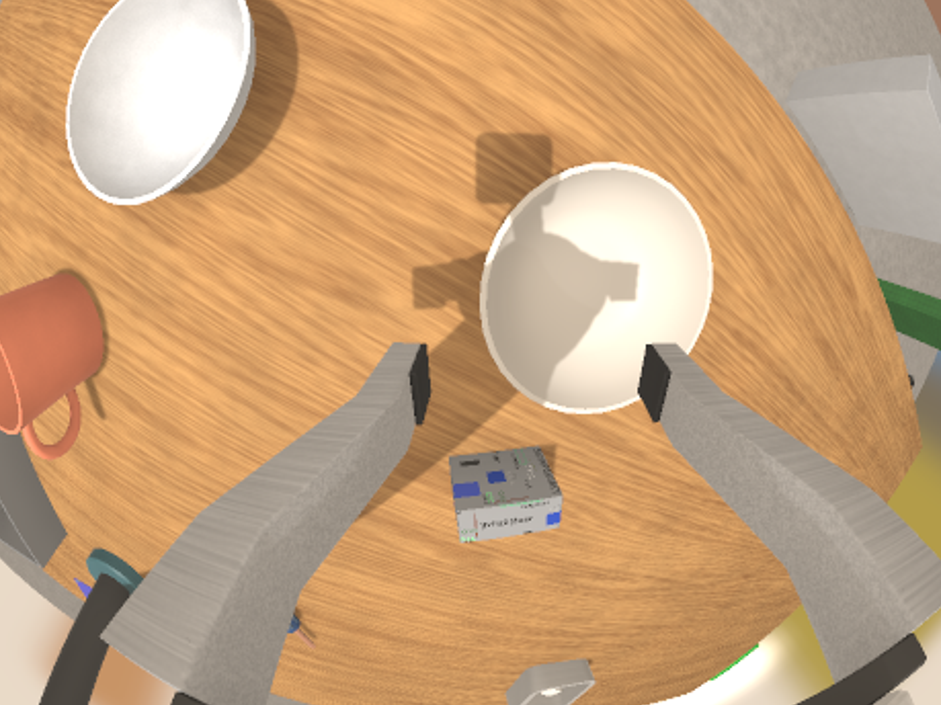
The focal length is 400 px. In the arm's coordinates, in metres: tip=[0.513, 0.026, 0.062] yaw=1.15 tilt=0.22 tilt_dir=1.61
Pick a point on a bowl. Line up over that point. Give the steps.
Bowl: pixel (593, 285)
Going straight down, the gripper lands at: (487, 293)
Error right in the image ≈ 0.069 m
Error up in the image ≈ -0.007 m (as if seen from straight overhead; perspective puts the point's pixel above the landing spot)
Image right, in the arm's axes = (cos(yaw), sin(yaw)) = (cos(1.15), sin(1.15)) = (0.408, 0.913)
Image up, in the arm's axes = (-sin(yaw), cos(yaw)) = (-0.913, 0.408)
Move = error right × image right + error up × image up = 0.069 × (0.408, 0.913) + (-0.007) × (-0.913, 0.408) = (0.035, 0.060) m
Goal = tip + move = (0.513, 0.026) + (0.035, 0.060) = (0.548, 0.086) m
Length of the move = √(0.035² + 0.060²) = 0.069 m
Lined up already (within 0.02 m)? 0.069 ≥ 0.02, so no
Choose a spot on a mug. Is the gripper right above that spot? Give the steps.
Mug: pixel (66, 345)
Going straight down, the gripper lands at: (487, 293)
Error right in the image ≈ -0.268 m
Error up in the image ≈ -0.015 m
Image right, in the arm's axes = (cos(yaw), sin(yaw)) = (cos(1.15), sin(1.15)) = (0.408, 0.913)
Image up, in the arm's axes = (-sin(yaw), cos(yaw)) = (-0.913, 0.408)
Move = error right × image right + error up × image up = -0.268 × (0.408, 0.913) + (-0.015) × (-0.913, 0.408) = (-0.096, -0.251) m
Goal = tip + move = (0.513, 0.026) + (-0.096, -0.251) = (0.417, -0.225) m
Length of the move = √((-0.096)² + (-0.251)²) = 0.269 m
Lined up (within 0.02 m)? 0.269 ≥ 0.02, so no
